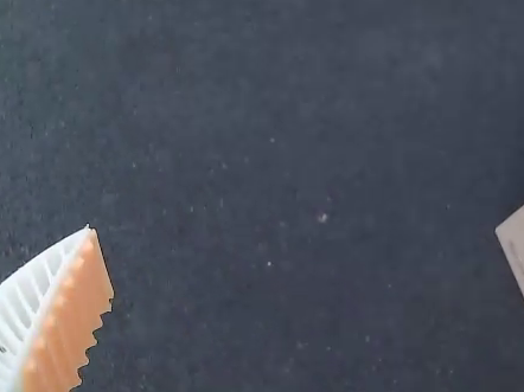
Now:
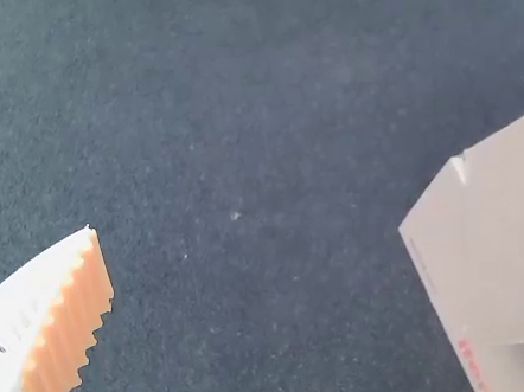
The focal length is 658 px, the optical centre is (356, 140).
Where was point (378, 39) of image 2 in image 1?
[466, 23]
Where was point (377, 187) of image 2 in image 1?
[472, 185]
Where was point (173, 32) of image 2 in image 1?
[245, 11]
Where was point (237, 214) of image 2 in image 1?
[325, 216]
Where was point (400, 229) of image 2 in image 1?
[497, 230]
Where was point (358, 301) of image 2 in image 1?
[454, 309]
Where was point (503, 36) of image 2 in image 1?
out of view
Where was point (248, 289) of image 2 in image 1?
[338, 299]
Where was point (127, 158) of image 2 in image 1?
[199, 153]
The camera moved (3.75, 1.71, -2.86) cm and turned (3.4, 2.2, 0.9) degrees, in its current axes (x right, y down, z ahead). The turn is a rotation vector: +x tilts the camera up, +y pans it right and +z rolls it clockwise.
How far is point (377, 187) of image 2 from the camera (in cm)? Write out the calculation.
Match in image 1: (472, 185)
Lens distortion: small
Without the rotation = (472, 185) rotated by (-3.4, -2.2, -0.9) degrees = (448, 222)
Parallax in x = 448 - 377 = 71 px
Pixels from centre = 448 - 356 = 92 px
Depth = (focal length * move right - pixels from centre * move ahead) / parallax = (658 * 3.75 - 92 * (-2.86)) / 71 = (2467.5 - (-263.12)) / 71 = 2730.62 / 71 = 38.5 cm
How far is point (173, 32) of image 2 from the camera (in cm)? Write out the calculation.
Match in image 1: (245, 11)
Lens distortion: too large to triangulate
Estimated depth: about 40.3 cm
